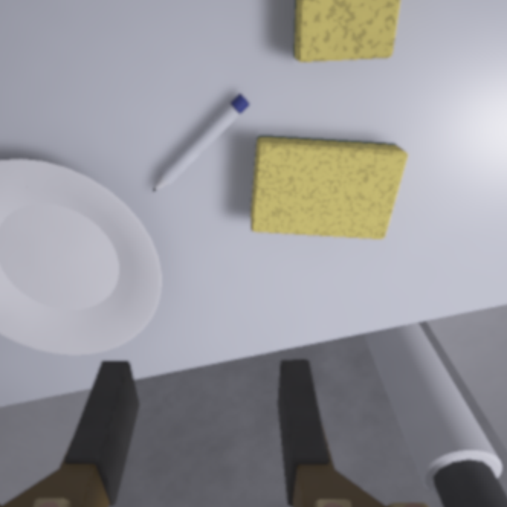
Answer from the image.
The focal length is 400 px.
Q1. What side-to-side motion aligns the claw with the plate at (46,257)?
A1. 6 inches to the left

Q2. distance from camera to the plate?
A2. 14 inches

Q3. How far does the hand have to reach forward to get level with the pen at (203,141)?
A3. 8 inches

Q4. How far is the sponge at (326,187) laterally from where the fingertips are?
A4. 3 inches to the right

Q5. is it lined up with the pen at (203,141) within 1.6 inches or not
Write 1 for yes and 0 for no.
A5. 1

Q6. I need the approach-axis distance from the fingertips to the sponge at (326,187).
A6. 8 inches

